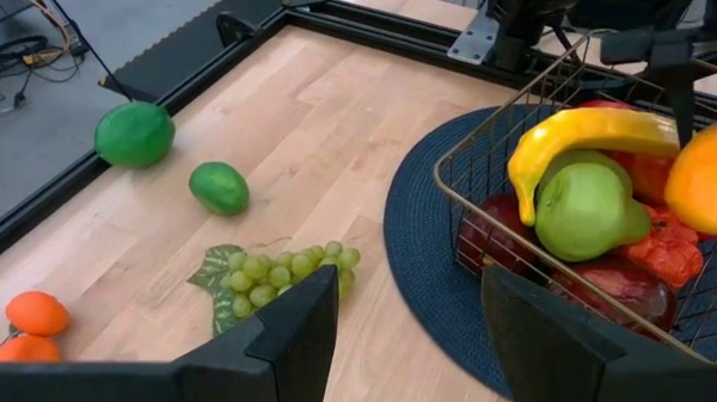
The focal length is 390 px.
> How far left or right of the fingertips is the lime @ column 135, row 127? Give it in cm.
Left: 27.1 cm
> Should the hand be moved left or right to match up with the pear @ column 592, row 218?
Right
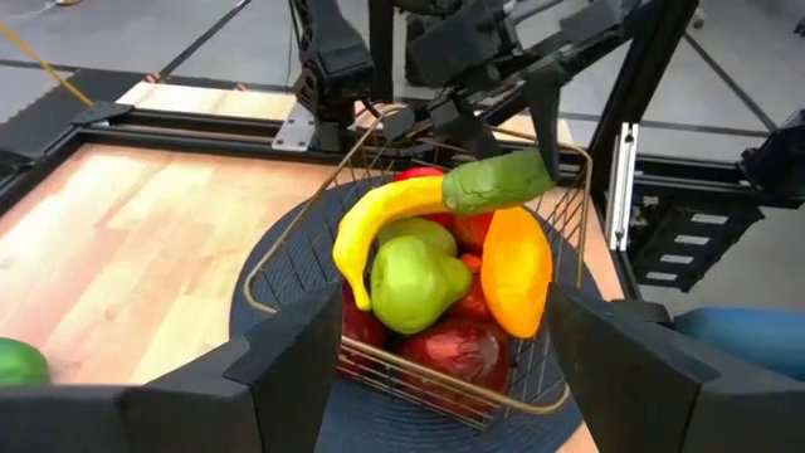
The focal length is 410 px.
> How far left or right of the fingertips is the cucumber @ column 501, row 181? Give it in cm.
Right: 5.8 cm
> Should the hand be moved left or right to match up with the basket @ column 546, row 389?
Right
